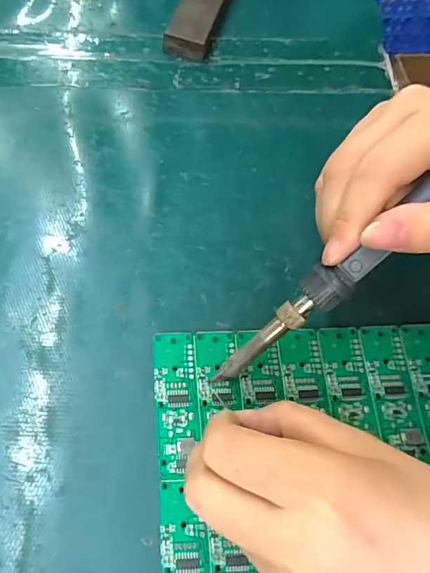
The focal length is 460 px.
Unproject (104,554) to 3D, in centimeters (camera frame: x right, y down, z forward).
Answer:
(-5.1, 12.1, 20.7)

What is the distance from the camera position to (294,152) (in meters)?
0.303

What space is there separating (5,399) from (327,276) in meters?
0.168

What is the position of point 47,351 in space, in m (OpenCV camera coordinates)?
(-0.090, 0.034, 0.235)

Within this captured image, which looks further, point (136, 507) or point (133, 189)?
point (133, 189)

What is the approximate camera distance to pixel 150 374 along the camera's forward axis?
0.783 ft

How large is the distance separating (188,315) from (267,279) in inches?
2.02

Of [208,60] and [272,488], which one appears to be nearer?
[272,488]

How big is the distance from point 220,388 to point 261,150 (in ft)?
0.516

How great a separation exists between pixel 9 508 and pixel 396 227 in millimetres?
210

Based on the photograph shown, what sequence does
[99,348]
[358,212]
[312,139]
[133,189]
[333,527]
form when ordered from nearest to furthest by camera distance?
1. [333,527]
2. [358,212]
3. [99,348]
4. [133,189]
5. [312,139]

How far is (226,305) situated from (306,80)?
0.582 feet

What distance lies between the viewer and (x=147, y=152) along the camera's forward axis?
285mm

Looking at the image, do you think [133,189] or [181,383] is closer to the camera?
[181,383]

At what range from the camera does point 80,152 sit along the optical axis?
277 millimetres

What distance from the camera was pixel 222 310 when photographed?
259 millimetres

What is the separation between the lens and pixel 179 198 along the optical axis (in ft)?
0.917

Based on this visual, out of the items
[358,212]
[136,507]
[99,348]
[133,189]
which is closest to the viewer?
[358,212]

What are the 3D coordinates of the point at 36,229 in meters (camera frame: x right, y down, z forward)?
(-0.106, -0.034, 0.257)

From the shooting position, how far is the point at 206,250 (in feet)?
0.886

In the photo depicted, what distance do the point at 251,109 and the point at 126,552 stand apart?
10.58 inches

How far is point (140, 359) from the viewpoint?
0.241m

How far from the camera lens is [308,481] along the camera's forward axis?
151 millimetres
